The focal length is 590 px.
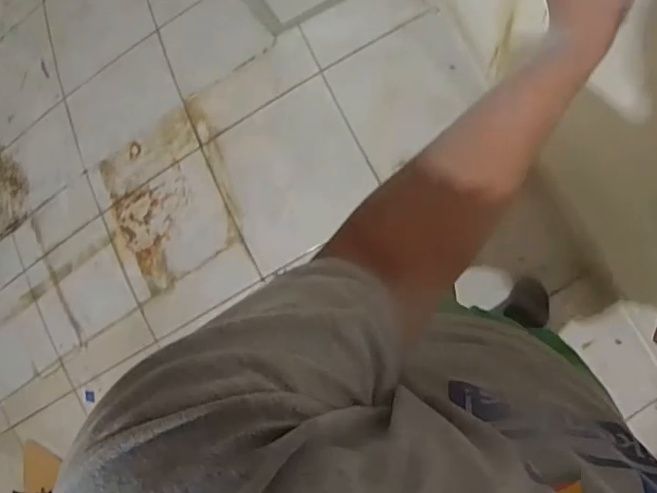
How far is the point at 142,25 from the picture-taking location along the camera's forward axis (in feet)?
5.192

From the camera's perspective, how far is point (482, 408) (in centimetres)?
38.6

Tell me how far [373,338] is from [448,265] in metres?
0.117

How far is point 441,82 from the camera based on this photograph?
4.580ft

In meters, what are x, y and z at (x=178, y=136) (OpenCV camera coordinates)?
(-0.418, -0.271, 1.535)

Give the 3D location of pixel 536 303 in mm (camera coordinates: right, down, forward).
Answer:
(479, 140, 1308)

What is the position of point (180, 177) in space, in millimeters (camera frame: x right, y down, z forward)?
(-405, -164, 1537)

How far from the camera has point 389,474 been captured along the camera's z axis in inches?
9.42

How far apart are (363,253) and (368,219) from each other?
0.025 meters

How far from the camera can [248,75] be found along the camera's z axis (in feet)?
4.926

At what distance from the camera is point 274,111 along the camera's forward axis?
148.4 centimetres

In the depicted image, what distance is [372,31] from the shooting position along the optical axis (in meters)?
1.434

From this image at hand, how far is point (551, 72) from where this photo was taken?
1.330 feet

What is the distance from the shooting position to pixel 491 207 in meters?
0.418
